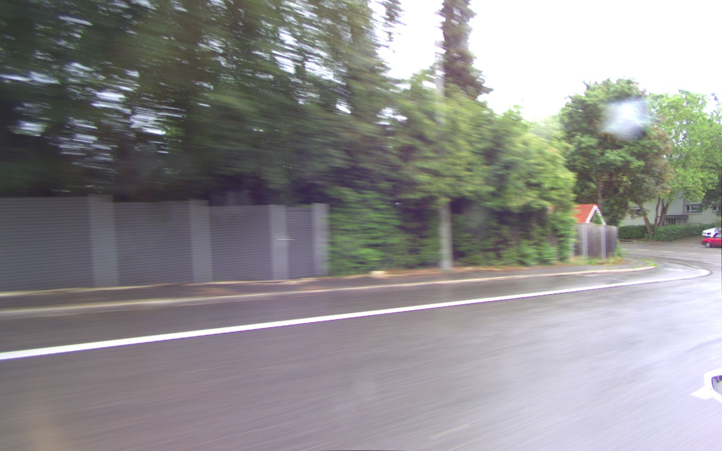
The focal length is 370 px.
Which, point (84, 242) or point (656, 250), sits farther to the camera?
point (656, 250)

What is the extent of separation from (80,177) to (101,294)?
3.78 meters

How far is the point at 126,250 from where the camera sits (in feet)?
25.3

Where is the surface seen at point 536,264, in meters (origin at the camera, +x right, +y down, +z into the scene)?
(6.59, 1.32, 14.13)

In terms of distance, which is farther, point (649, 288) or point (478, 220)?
point (478, 220)

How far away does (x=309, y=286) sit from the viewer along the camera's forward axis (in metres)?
8.25

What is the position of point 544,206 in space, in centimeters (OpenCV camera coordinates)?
(770, -89, 1580)

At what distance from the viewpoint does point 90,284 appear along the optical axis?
7.26m

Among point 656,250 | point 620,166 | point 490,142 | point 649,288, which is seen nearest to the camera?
point 649,288

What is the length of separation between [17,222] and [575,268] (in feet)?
52.4

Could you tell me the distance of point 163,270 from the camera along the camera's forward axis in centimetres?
802

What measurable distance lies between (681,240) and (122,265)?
47300mm

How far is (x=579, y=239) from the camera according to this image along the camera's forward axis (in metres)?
17.2

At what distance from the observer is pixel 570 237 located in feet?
53.4

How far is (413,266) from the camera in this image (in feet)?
38.0

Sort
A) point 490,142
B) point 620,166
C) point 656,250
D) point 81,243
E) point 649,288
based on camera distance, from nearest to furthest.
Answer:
point 81,243, point 649,288, point 490,142, point 620,166, point 656,250

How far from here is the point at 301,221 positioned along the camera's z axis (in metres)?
9.70

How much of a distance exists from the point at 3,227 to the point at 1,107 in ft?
7.51

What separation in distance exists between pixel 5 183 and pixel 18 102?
1705mm

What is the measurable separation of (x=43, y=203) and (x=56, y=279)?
1.41 metres

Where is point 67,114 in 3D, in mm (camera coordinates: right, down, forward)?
(-4536, -1668, 5664)

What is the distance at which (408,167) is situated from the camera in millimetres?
9988

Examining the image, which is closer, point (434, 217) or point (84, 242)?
point (84, 242)
